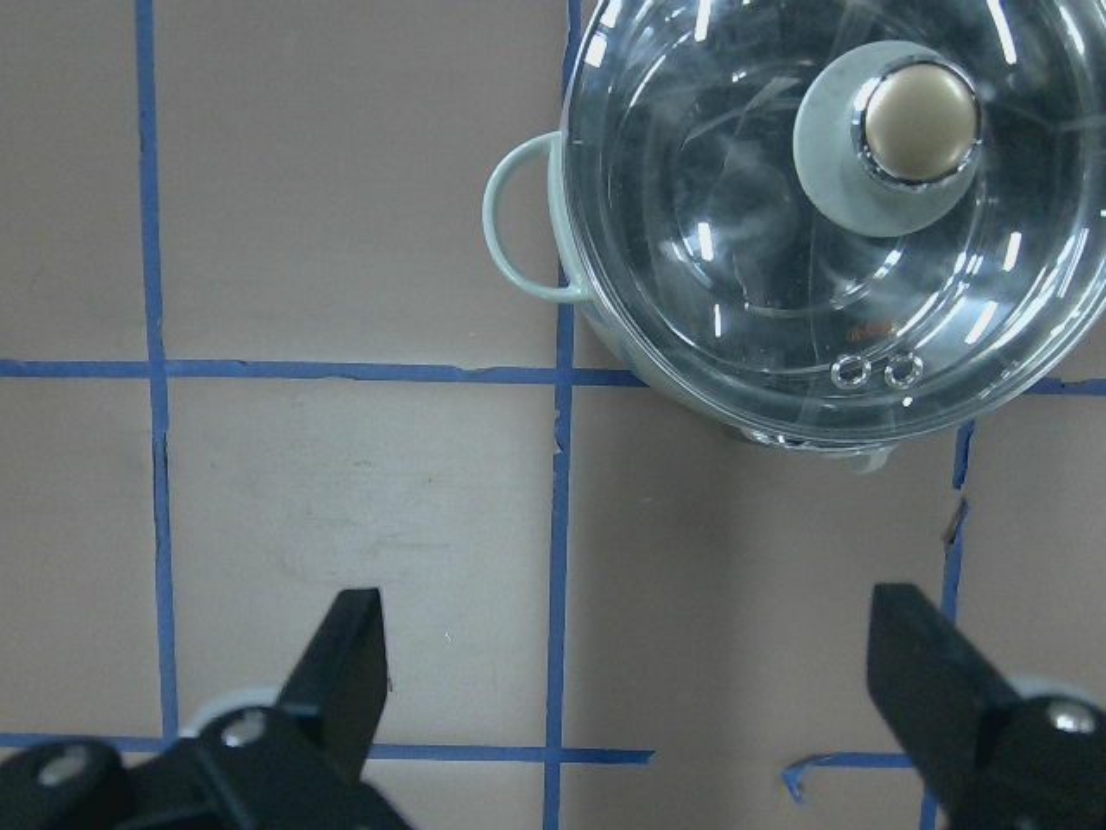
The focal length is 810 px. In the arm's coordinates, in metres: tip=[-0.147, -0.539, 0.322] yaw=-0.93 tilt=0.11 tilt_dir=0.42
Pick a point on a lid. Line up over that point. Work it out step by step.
Lid: pixel (839, 206)
Spot straight below the gripper: (587, 424)
Gap right in the image: about 0.089 m
Gap up in the image: about 0.098 m
Image right, in the arm's axes = (cos(yaw), sin(yaw)) = (cos(-0.93), sin(-0.93)) = (0.598, -0.802)
Image up, in the arm's axes = (-sin(yaw), cos(yaw)) = (0.802, 0.598)
Move = gap right * image right + gap up * image up = 0.089 * (0.598, -0.802) + 0.098 * (0.802, 0.598) = (0.132, -0.013) m
New position = tip + move = (-0.147, -0.539) + (0.132, -0.013) = (-0.015, -0.552) m
Length of the move = sqrt(0.132^2 + (-0.013)^2) = 0.133 m
Lined up to begin with (within 0.02 m)? 0.133 >= 0.02, so no
